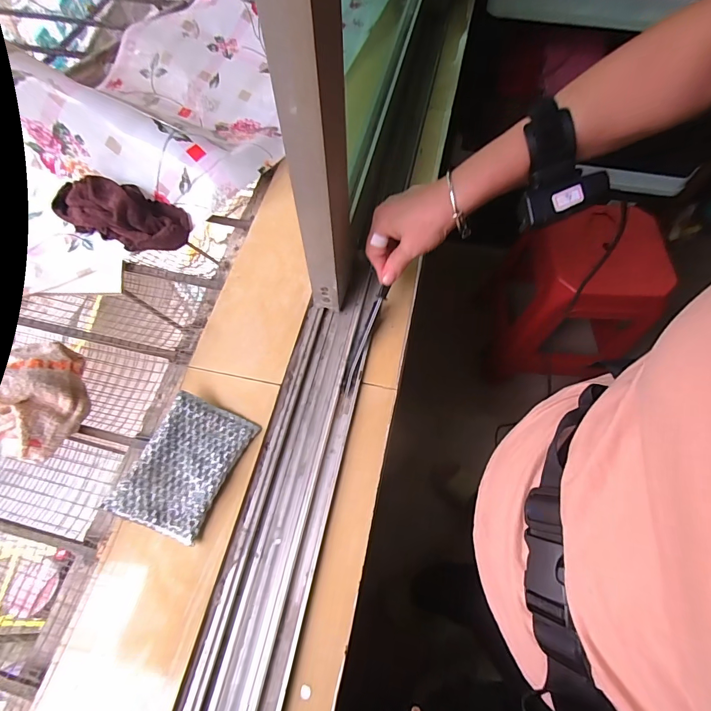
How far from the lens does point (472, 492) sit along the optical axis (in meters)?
1.13

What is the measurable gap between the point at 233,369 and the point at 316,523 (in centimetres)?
19.3

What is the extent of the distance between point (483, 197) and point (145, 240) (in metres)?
0.43

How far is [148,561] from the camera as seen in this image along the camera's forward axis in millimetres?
372

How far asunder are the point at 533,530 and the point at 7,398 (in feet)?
1.67

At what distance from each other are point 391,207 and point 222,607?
16.09 inches

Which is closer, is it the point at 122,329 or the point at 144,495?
the point at 144,495

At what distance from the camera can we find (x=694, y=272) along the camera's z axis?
1.53 metres

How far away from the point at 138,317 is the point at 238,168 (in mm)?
245

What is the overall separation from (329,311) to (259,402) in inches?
5.55

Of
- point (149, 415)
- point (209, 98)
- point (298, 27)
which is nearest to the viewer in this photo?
point (298, 27)

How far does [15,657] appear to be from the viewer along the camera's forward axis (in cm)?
35.6

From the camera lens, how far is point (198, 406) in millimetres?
421

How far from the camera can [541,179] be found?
0.35 m

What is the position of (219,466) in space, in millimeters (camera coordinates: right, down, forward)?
(-136, 111, 396)

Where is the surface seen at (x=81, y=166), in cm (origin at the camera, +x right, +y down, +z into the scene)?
(-38.6, -26.6, 55.5)

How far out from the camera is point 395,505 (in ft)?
3.67

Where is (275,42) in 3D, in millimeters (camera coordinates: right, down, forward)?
(-46, -180, 228)

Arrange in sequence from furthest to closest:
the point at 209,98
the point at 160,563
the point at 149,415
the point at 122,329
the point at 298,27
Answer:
the point at 209,98 → the point at 122,329 → the point at 149,415 → the point at 160,563 → the point at 298,27

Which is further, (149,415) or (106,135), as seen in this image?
(106,135)

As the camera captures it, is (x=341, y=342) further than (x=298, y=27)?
Yes

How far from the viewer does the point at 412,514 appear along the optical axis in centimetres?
110.4

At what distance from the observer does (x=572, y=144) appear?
32.5 centimetres
